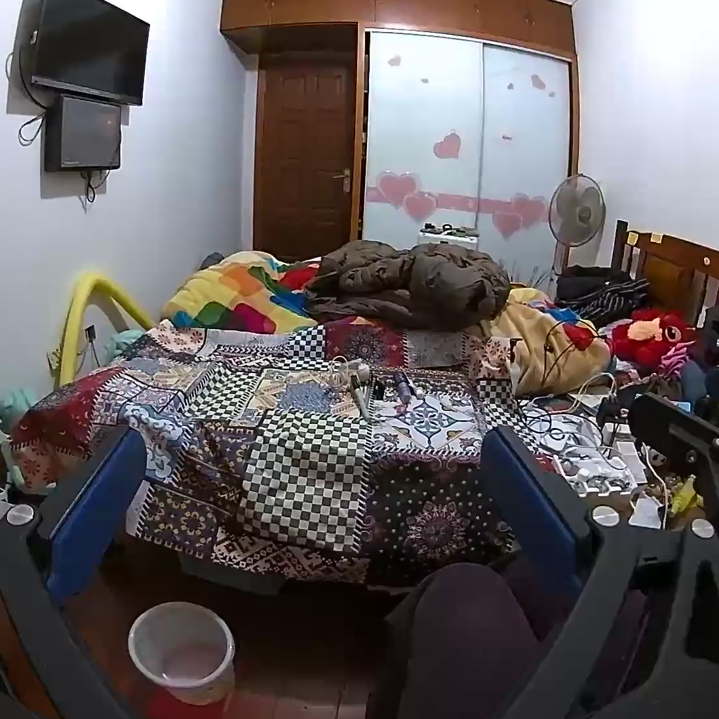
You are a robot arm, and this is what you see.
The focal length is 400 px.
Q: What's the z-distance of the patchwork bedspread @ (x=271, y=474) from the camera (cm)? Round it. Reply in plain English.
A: The camera is separated from the patchwork bedspread @ (x=271, y=474) by 61 cm.
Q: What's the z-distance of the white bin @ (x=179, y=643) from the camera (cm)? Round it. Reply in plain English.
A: The camera is separated from the white bin @ (x=179, y=643) by 58 cm.
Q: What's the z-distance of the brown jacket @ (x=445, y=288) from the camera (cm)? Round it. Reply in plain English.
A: The camera is separated from the brown jacket @ (x=445, y=288) by 92 cm.
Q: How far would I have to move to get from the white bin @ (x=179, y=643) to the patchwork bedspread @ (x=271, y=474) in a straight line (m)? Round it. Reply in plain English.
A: In the real scene, the white bin @ (x=179, y=643) and the patchwork bedspread @ (x=271, y=474) are separated by 0.46 m, point to point.
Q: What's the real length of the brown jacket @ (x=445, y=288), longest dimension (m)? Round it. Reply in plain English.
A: End to end, the brown jacket @ (x=445, y=288) spans about 0.59 m.
